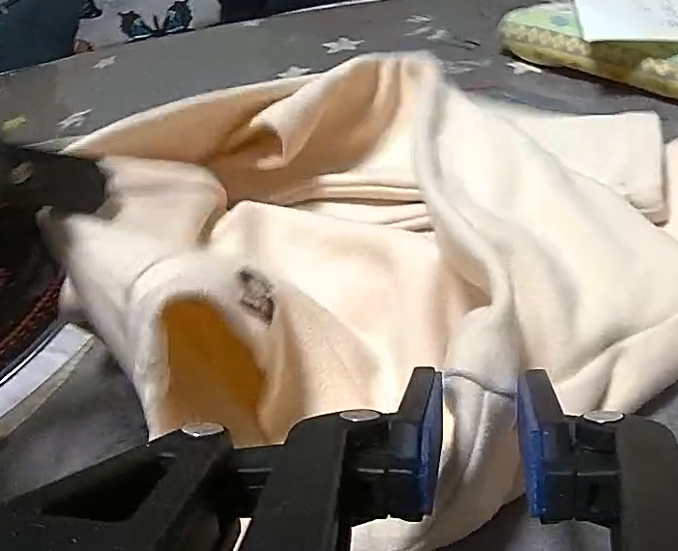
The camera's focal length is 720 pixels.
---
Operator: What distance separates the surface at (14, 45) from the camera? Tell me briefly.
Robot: 1498 millimeters.
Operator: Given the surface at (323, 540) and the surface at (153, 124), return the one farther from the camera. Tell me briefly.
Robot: Probably the surface at (153, 124).
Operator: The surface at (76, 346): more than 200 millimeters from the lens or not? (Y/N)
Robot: Y
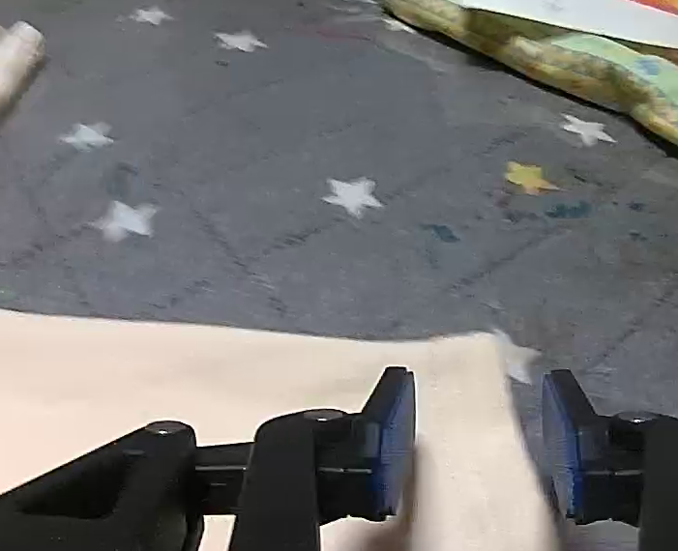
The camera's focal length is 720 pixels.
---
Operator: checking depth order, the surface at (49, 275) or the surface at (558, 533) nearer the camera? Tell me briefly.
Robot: The surface at (558, 533).
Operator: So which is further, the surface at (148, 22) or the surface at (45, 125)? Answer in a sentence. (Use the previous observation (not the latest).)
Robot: The surface at (148, 22) is the farther one.
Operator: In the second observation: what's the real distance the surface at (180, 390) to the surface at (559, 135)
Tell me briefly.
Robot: Close to 216 millimeters.
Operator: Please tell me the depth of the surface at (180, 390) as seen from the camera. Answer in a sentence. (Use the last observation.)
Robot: It's 184 millimeters away.
